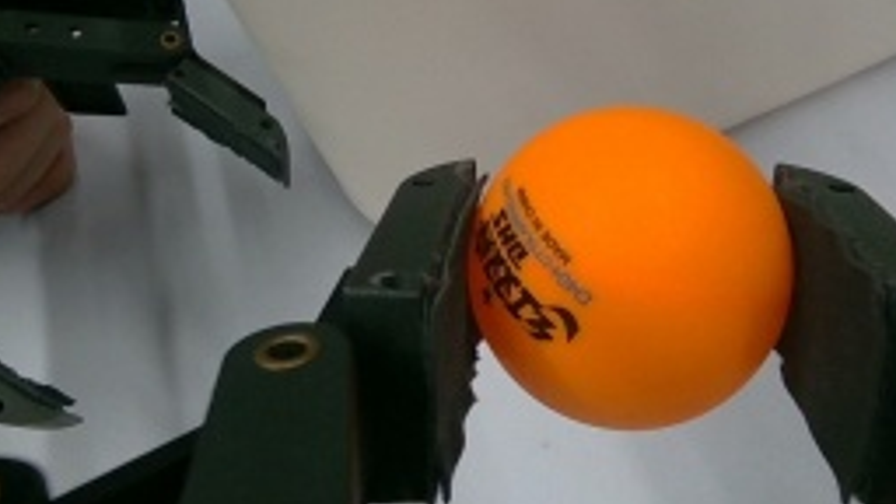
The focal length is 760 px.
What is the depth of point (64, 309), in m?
0.25
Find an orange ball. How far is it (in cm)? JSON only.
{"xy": [628, 260], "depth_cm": 6.6}
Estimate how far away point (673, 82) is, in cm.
22.3
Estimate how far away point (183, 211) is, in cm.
27.1
